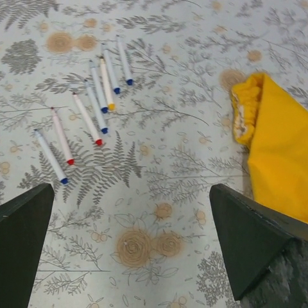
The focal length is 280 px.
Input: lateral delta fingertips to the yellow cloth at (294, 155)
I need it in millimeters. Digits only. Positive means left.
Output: -189
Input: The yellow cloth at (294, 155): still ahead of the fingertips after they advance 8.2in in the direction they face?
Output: no
